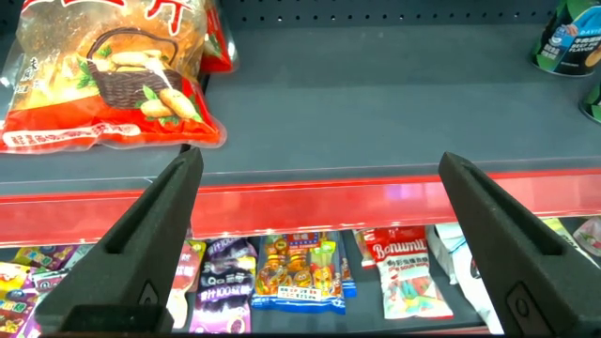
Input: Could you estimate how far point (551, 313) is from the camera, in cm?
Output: 6.9 cm or so.
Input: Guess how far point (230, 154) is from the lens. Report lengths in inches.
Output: Looks like 9.5 in.
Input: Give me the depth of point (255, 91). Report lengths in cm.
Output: It's roughly 31.3 cm from the lens.
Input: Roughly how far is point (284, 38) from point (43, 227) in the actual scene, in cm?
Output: Somewhere around 33.0 cm.
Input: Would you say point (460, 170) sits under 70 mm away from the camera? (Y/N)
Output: N
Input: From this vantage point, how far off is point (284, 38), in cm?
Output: Roughly 40.6 cm.
